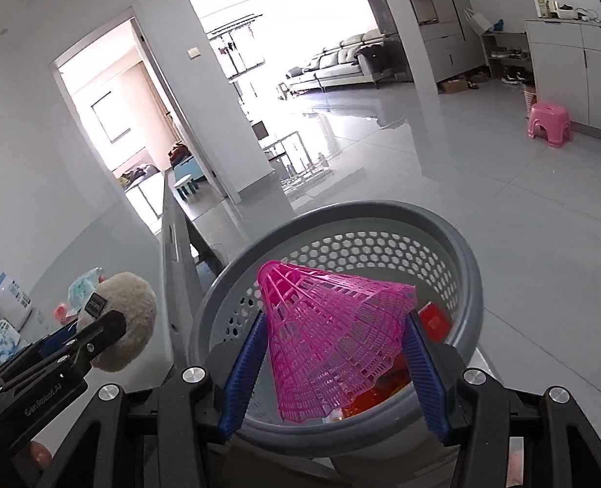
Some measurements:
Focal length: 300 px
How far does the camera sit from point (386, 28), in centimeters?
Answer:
335cm
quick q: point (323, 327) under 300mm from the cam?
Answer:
Yes
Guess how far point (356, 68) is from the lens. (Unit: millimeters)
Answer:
4056mm
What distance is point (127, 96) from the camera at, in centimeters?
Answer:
483cm
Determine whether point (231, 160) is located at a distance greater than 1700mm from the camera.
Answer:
Yes
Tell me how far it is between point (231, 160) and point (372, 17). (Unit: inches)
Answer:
137in
